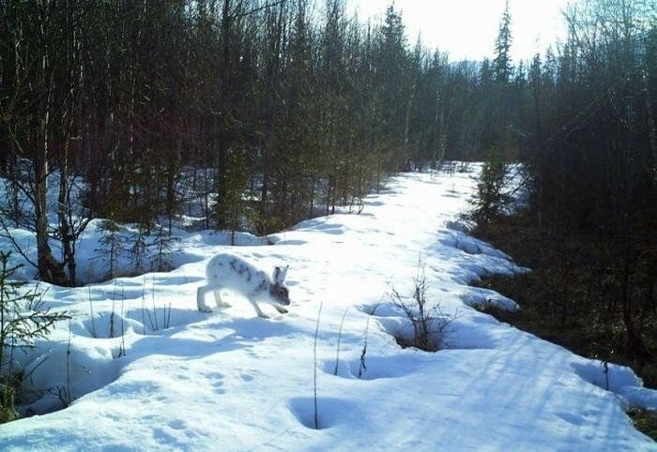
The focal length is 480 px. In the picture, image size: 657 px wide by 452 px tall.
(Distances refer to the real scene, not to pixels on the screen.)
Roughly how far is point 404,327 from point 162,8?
14.8 metres

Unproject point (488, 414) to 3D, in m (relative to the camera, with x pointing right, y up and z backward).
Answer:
(1.43, -1.68, -4.29)

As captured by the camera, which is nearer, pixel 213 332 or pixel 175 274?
pixel 213 332

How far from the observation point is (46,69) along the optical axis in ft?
27.2

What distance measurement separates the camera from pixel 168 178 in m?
13.7

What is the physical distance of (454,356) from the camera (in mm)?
5711

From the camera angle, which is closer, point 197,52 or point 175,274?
point 175,274

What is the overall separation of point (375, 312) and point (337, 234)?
675 centimetres

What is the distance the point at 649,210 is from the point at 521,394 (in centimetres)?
549

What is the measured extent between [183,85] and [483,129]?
53.6m

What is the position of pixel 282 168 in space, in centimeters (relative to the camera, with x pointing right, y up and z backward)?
(-171, 213, -1764)

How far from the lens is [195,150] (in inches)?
866

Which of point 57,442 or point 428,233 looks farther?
point 428,233

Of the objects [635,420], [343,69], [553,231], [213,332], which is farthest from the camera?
[343,69]

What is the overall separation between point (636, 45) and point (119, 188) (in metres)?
11.9

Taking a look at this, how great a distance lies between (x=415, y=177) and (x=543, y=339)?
1295 inches

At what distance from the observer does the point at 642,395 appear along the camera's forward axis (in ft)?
17.6

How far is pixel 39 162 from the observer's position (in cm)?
794

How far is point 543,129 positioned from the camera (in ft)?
53.9

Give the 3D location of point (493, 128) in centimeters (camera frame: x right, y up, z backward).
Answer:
(2183, 1288, -6350)

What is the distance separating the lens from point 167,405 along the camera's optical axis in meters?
3.85

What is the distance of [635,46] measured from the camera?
10.7 m

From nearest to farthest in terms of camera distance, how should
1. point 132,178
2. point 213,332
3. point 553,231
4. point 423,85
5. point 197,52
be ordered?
point 213,332 → point 132,178 → point 553,231 → point 197,52 → point 423,85
